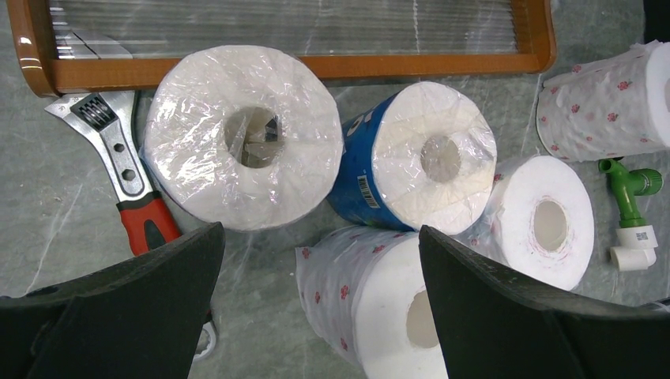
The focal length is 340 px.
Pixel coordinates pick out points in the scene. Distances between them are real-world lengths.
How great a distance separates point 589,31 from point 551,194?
0.37 m

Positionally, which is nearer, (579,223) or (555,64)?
(579,223)

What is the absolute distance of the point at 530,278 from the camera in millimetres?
88

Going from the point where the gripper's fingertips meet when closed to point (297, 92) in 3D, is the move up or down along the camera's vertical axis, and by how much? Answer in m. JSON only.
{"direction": "up", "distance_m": 0.076}

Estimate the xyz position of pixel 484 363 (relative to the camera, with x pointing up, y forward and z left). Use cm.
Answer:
(-4.3, 8.5, -3.8)

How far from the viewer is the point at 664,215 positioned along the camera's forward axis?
53.5 centimetres

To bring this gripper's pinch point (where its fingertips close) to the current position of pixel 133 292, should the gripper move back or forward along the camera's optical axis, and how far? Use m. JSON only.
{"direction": "back", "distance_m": 0.067}

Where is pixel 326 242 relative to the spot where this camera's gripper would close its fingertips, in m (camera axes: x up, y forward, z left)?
(-0.026, 0.147, 0.000)

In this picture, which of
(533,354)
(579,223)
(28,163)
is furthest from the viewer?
(579,223)

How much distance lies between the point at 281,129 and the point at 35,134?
0.18m

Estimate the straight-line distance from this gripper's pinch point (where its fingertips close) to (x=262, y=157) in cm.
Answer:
6.6

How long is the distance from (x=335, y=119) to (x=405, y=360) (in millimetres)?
156

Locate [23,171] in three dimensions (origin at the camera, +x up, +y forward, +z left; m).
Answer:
(0.014, 0.233, 0.214)

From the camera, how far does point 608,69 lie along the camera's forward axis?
35.9 centimetres

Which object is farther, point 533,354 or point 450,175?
point 450,175

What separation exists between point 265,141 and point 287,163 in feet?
0.06

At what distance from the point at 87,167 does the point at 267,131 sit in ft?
0.50

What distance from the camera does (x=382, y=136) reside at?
0.740 feet

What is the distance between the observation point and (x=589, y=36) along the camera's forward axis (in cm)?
47.8

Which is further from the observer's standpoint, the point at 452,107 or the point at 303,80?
the point at 452,107

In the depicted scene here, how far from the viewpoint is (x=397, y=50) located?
0.35 metres

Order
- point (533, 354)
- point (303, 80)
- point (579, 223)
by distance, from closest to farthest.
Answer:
point (533, 354) < point (303, 80) < point (579, 223)

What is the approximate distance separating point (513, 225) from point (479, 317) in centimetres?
18.9

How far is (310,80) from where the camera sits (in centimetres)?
20.4

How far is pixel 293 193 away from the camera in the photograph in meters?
0.20

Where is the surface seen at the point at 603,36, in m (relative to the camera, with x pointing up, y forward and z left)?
(0.225, 0.490, -0.391)

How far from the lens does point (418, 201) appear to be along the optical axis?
23.3 centimetres
